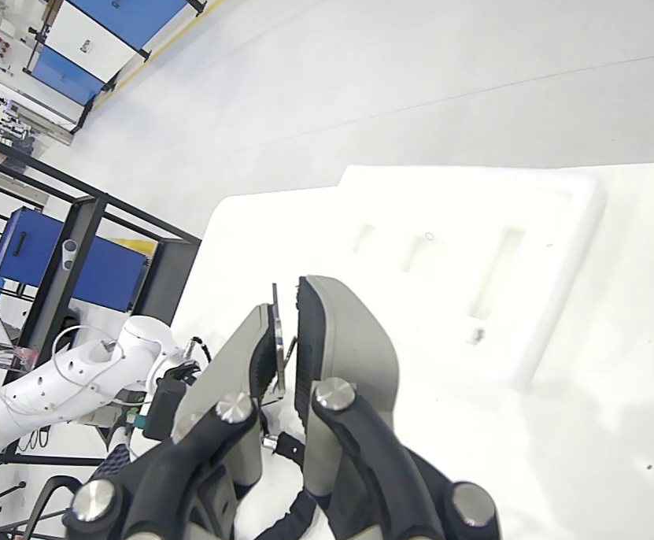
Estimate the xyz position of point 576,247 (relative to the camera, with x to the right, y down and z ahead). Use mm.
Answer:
(221, -20, 345)

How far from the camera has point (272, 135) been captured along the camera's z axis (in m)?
1.959

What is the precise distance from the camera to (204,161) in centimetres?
239.3

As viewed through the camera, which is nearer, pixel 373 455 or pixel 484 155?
pixel 373 455

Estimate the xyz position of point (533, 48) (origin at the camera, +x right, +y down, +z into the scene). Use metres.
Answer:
(0.627, -0.678, 1.204)

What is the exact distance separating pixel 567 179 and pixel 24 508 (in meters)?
3.899

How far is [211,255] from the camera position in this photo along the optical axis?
2.575 ft

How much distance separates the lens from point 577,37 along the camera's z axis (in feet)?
3.699

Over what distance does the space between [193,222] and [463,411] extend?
2.087 m

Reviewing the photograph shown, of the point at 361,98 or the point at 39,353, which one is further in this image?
the point at 361,98

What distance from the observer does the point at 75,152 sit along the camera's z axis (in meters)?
5.278

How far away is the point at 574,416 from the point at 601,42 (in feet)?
3.922

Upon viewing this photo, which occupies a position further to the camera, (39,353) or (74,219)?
(74,219)

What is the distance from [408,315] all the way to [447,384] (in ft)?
0.277

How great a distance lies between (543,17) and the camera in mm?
1222

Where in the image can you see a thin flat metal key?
(278,338)

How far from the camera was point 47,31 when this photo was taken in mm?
4037

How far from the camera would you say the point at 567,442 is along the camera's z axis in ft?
1.031
